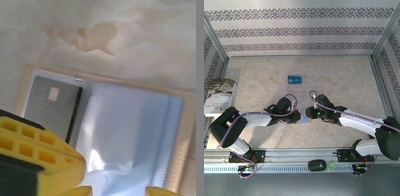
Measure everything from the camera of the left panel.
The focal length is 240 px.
Query: checking depth order, the surface at [178, 67] or the surface at [107, 78] nearer the camera?
(A) the surface at [107, 78]
(B) the surface at [178, 67]
Result: (B)
Query: How far would I have to move to get from the surface at [76, 110] to the blackish card at [53, 108] in a straight line?
(A) 1.4 cm
(B) 5.1 cm
(C) 2.6 cm
Result: (C)
Query: Work out how far the surface at [98, 53] is from the camera's viewpoint.
(A) 63.2 cm
(B) 113.0 cm
(C) 35.4 cm
(D) 19.8 cm
Result: (D)
